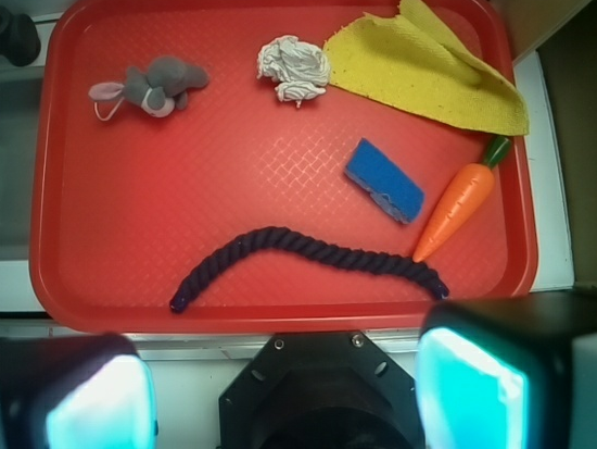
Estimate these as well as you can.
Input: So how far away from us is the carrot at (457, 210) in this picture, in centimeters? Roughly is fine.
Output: 28 cm
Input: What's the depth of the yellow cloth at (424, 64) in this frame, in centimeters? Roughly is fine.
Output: 31 cm
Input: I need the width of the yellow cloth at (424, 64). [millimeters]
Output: 82 mm
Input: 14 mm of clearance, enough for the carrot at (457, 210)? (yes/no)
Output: no
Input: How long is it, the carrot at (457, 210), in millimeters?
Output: 122 mm
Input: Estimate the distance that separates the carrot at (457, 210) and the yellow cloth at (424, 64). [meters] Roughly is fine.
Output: 0.13 m
